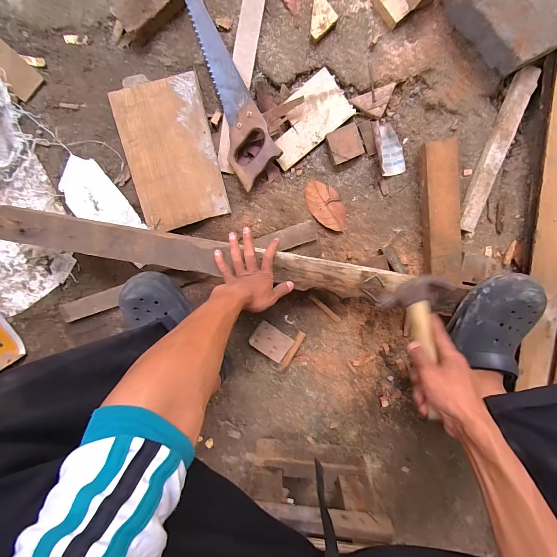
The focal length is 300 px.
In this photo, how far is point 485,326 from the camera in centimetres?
49.4

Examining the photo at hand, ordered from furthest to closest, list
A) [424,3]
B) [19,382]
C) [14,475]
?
[424,3], [19,382], [14,475]

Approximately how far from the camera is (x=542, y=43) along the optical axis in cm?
49.0

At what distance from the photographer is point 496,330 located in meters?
0.491

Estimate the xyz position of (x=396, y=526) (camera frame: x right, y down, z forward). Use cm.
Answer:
(27.5, 57.8, 70.2)

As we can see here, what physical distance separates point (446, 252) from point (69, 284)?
0.778 metres

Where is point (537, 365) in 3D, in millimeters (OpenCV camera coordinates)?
(519, 174, 605)

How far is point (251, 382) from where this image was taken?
66.9 centimetres

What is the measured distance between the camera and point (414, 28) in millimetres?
556

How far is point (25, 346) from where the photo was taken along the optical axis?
66.1 centimetres

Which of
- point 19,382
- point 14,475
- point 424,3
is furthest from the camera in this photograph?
point 424,3

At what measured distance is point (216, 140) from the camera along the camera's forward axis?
1.914 ft

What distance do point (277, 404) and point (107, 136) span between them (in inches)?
25.56

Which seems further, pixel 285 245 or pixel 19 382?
pixel 285 245

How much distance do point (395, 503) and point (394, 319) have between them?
1.437 ft

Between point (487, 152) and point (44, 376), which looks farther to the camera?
point (487, 152)

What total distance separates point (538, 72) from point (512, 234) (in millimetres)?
288

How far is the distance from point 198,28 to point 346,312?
61.0 cm

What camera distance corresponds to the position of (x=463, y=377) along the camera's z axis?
37.2cm

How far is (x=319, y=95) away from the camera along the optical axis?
22.74 inches

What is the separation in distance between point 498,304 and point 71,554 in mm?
574

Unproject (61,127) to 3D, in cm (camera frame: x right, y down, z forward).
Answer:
(-42.3, -29.4, 58.8)

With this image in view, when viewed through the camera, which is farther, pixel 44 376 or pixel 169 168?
pixel 169 168
